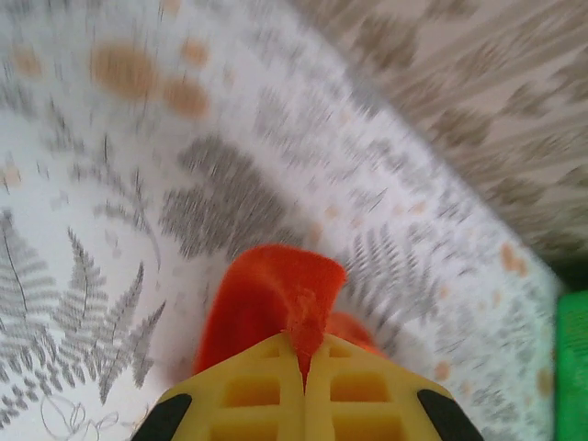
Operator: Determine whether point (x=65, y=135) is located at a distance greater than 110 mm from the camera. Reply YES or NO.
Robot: YES
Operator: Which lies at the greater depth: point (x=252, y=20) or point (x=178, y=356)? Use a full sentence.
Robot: Depth comparison of point (x=252, y=20) and point (x=178, y=356): the farther is point (x=252, y=20).
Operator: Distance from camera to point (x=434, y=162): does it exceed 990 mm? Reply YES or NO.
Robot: NO
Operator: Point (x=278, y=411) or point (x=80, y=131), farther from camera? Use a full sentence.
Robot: From the camera's viewpoint, the farther of point (x=278, y=411) and point (x=80, y=131) is point (x=80, y=131).
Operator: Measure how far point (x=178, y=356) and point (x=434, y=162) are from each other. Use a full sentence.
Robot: Point (x=434, y=162) lies at a distance from point (x=178, y=356) of about 345 mm.
